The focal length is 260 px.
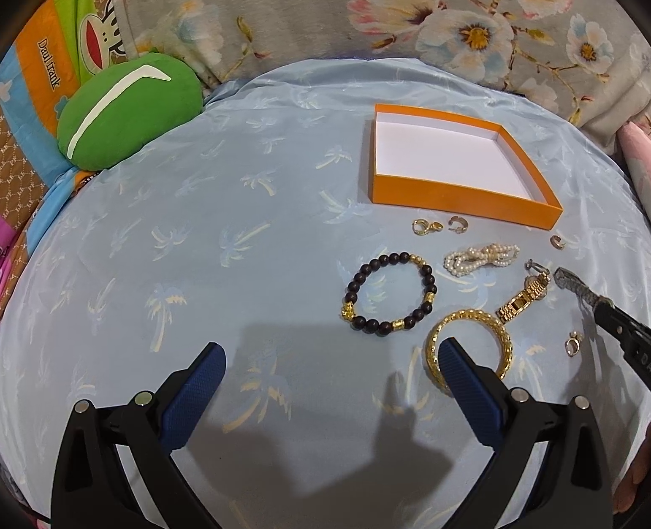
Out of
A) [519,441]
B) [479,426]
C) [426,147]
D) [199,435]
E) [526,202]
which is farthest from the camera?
[426,147]

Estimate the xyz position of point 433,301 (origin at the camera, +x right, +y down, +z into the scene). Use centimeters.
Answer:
(7.3, 2.5, 16.4)

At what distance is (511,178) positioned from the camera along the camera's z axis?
0.255 metres

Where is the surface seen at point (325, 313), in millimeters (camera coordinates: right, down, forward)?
(0, 31, 164)

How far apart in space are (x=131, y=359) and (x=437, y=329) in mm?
216

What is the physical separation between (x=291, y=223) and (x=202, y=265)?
0.270ft

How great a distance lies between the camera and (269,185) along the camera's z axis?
25.5 cm

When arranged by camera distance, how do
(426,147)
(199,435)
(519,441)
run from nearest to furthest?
1. (519,441)
2. (199,435)
3. (426,147)

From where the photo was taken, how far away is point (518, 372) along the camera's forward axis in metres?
0.125

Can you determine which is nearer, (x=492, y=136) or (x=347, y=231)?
(x=347, y=231)

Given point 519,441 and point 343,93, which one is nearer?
point 519,441

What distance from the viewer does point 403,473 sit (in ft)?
0.327

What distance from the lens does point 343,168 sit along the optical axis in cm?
26.8

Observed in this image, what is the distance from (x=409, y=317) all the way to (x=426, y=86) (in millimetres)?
434

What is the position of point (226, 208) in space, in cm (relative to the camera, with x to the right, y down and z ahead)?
(-9.6, -5.4, 23.6)

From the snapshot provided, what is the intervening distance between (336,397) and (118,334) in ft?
0.576

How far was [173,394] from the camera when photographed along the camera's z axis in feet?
0.222

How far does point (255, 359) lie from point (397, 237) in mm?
139

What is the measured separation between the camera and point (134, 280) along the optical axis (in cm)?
18.6

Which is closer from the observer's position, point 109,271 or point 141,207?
point 109,271

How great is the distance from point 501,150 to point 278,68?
17.81 inches

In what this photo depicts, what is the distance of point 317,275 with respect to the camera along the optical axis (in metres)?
0.182

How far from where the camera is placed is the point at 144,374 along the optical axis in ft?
0.448
